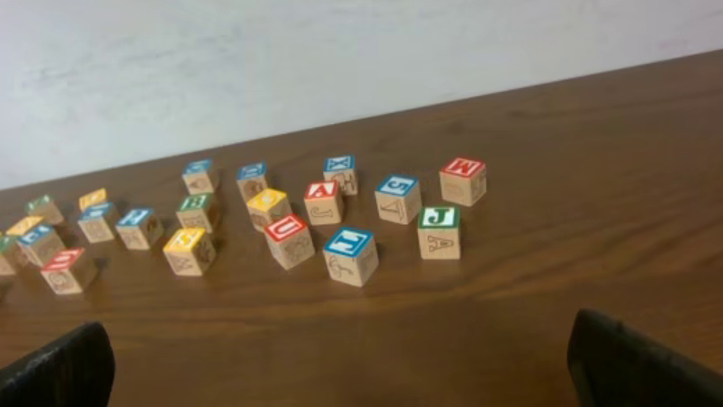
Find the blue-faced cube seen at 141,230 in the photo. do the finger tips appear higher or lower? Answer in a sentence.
The finger tips are lower in the photo.
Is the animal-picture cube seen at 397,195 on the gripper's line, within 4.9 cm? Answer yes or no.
No.
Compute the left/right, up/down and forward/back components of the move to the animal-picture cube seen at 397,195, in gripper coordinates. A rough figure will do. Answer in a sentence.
You'd move 6 cm right, 9 cm down and 28 cm forward.
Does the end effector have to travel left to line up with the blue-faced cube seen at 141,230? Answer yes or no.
Yes.
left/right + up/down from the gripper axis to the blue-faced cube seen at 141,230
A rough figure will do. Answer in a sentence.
To line the gripper up with the blue-faced cube seen at 141,230 in its own frame, it should move 19 cm left and 15 cm down.
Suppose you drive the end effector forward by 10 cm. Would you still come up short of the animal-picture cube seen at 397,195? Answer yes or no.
Yes.
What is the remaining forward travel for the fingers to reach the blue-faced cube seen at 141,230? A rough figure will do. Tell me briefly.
Estimated 32 cm.
